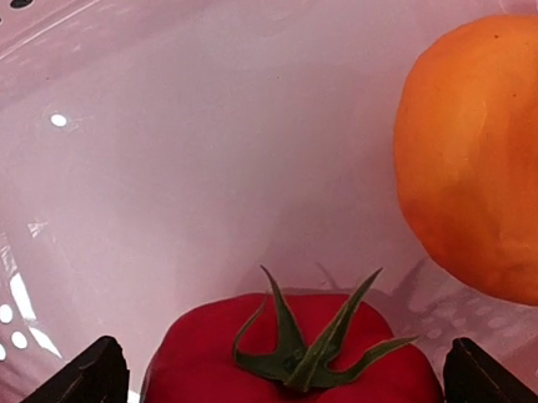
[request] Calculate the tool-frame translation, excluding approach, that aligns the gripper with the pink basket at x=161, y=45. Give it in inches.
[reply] left: 1.7 in, up: 2.3 in
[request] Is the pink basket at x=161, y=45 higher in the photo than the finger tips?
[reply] yes
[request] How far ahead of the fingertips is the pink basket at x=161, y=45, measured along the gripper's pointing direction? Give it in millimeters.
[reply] 82 mm
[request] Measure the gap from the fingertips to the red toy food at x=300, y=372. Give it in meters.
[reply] 0.017 m
